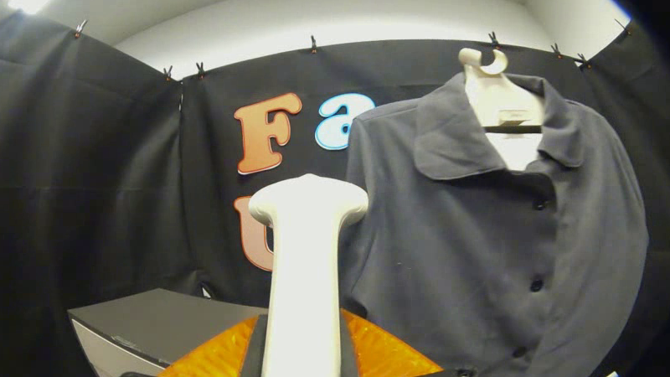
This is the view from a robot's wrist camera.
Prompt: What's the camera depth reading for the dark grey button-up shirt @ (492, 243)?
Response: 9.6 inches

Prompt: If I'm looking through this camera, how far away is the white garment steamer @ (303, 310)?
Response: 4.3 inches

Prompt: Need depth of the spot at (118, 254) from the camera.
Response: 27.4 inches

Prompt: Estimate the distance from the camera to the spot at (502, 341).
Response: 8.3 inches

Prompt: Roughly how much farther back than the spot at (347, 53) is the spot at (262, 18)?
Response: 15.1 inches

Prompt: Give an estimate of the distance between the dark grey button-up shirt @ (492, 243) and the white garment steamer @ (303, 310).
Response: 8.6 inches

